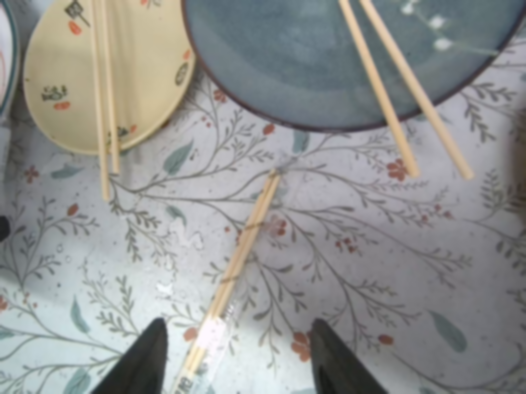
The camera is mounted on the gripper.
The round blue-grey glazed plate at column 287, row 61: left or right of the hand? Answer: right
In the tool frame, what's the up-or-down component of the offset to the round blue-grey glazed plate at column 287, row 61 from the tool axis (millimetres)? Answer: 98 millimeters up
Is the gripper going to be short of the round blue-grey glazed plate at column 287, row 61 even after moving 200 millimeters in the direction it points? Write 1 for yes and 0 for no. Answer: 0
